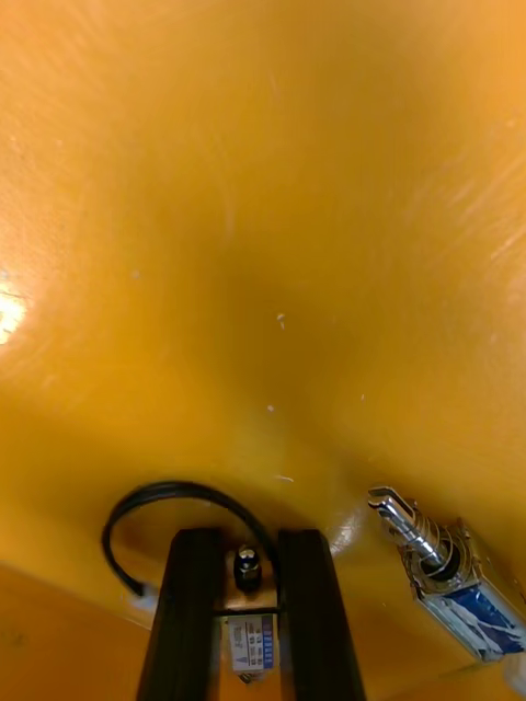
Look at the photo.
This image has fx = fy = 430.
| camera range to the point at x=343, y=313 | 66 mm. |
| the point at x=367, y=400 distance from lens | 75 mm. |
| distance between the point at x=477, y=381 and the point at x=232, y=561 | 66 mm. |
| more remote of the point at x=477, y=381 and the point at x=16, y=19 | The point at x=477, y=381. |
| the point at x=232, y=561 range from camera | 97 mm. |
| camera depth of the point at x=438, y=217 | 58 mm. |
| camera-to-point at x=447, y=441 distance | 80 mm. |
| Distance (the point at x=367, y=400, the point at x=343, y=313) | 18 mm. |
